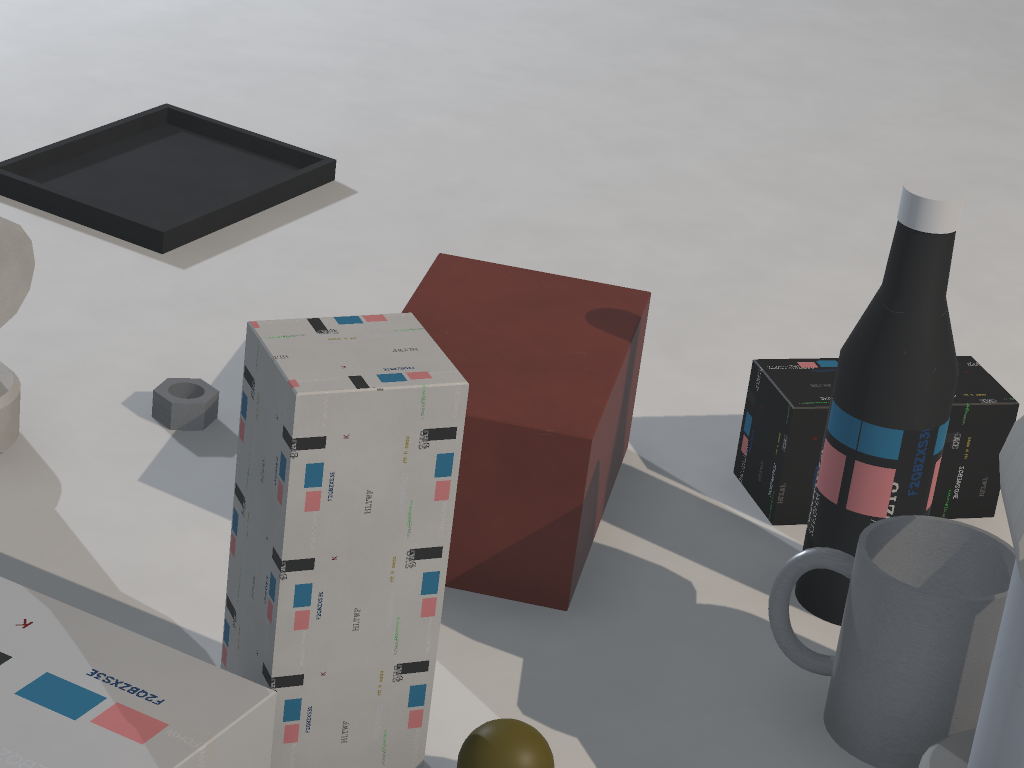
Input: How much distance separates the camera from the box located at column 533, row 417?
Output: 1.23 meters
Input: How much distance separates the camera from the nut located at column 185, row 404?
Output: 1.38 meters
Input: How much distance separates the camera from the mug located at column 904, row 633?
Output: 1.13 meters
